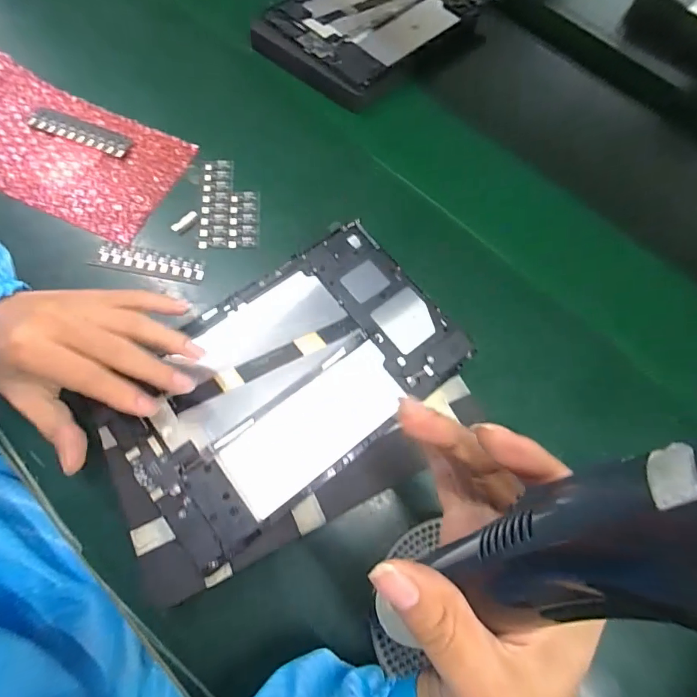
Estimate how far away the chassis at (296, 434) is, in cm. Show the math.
Edges: (135, 555), (435, 307)
True size ≈ 28.2 cm
Size in the image = sqrt((435 - 135)^2 + (555 - 307)^2) = 389 px
Focal length ≈ 420 px
Distance = focal length * true size / size in the image = 420 * 28.2 / 389 = 30.4 cm
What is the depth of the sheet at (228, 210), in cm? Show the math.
Edges: (228, 160), (228, 249)
True size ≈ 7.8 cm
Size in the image = 249 - 160 = 89 px
Distance = focal length * true size / size in the image = 420 * 7.8 / 89 = 36.8 cm
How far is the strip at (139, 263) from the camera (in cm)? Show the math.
Edges: (96, 252), (204, 274)
True size ≈ 9.2 cm
Size in the image = sqrt((204 - 96)^2 + (274 - 252)^2) = 110 px
Distance = focal length * true size / size in the image = 420 * 9.2 / 110 = 35.1 cm
